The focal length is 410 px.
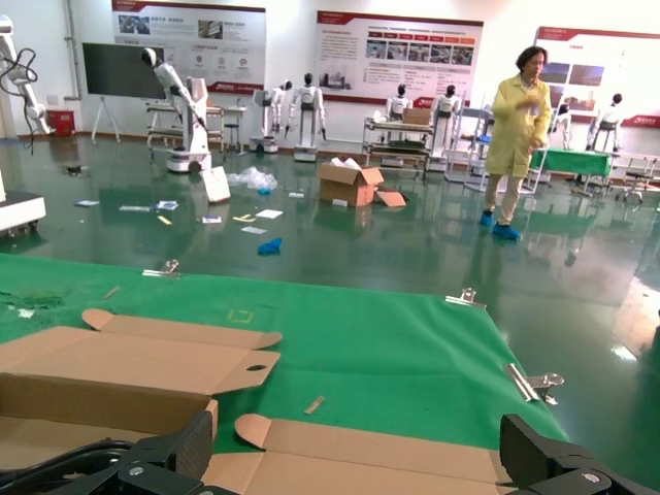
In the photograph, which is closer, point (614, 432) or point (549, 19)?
point (614, 432)

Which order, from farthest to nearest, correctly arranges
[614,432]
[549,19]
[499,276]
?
[549,19] → [499,276] → [614,432]

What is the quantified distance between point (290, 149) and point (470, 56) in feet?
10.06

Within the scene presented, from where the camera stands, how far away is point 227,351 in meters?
0.56

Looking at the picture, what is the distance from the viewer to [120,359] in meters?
0.49

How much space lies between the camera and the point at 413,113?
20.133ft

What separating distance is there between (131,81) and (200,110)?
1.91m

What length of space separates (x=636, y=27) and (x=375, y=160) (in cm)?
387.7

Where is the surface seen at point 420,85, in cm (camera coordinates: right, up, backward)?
(133.1, 250.0, -609.0)

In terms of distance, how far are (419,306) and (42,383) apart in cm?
57.7

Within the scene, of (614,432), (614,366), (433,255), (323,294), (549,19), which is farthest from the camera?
(549,19)

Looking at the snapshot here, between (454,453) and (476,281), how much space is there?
2544 millimetres

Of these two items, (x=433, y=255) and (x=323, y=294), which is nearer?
(x=323, y=294)

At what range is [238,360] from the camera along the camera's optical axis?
1.718ft

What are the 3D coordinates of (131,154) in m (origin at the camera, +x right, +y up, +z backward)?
(-2.997, 1.435, -5.995)

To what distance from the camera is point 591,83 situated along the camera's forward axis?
5492mm

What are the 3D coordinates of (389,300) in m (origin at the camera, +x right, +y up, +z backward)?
(0.110, -0.097, -0.782)

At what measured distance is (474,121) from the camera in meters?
6.05

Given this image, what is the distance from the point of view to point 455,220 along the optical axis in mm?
4236

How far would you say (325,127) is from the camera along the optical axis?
6.59 metres

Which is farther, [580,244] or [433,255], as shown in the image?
[580,244]

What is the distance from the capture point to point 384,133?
637.2 centimetres

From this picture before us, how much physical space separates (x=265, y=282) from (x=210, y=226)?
9.303 feet
